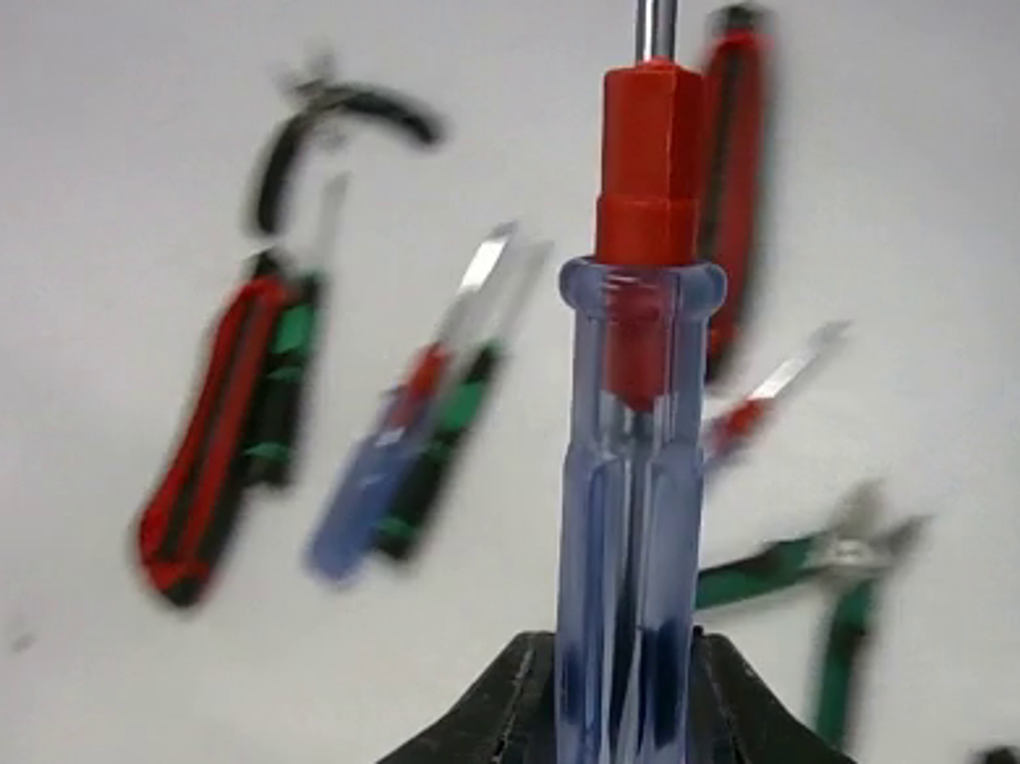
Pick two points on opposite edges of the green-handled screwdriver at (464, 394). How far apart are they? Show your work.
True size: about 14.1 cm
Edge pixels: (387, 556), (534, 250)
Size in the image = sqrt((534 - 387)^2 + (556 - 250)^2) = 339 px
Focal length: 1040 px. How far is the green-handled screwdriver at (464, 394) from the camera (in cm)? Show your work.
Distance = focal length * true size / size in the image = 1040 * 14.1 / 339 = 43.3 cm
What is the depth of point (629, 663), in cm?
13.1
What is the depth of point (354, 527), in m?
0.413
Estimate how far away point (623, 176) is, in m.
0.118
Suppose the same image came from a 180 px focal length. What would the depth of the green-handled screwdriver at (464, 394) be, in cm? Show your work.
Distance = focal length * true size / size in the image = 180 * 14.1 / 339 = 7.5 cm
